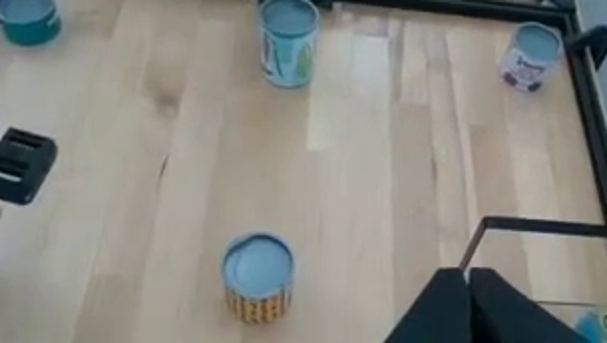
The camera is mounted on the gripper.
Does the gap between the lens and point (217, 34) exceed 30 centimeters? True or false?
True.
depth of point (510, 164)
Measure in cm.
72.0 centimeters, roughly.
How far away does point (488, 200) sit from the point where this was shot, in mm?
Around 690 millimeters.
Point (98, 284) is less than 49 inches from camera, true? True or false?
True.
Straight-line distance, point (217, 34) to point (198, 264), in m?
The distance is about 0.314 meters.
